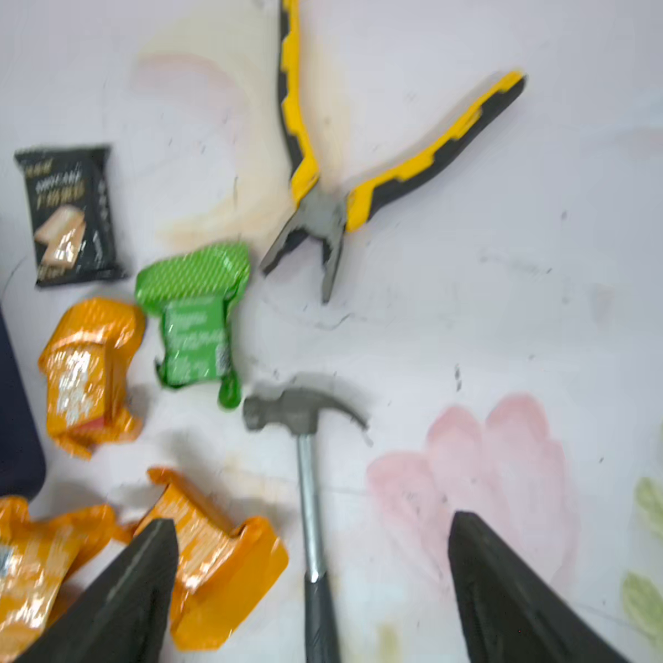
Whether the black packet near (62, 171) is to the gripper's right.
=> No.
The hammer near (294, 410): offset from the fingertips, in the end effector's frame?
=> The gripper should go 0.9cm left, 3.4cm down and 9.1cm forward.
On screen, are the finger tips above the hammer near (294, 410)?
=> No.
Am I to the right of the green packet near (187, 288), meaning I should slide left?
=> Yes.
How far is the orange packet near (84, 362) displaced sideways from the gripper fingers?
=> I'd say 12.2cm left.
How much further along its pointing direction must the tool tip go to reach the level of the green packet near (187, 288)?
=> Approximately 13.6cm.
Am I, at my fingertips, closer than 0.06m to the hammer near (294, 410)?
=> No.
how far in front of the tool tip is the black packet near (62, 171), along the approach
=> 16.8cm more.
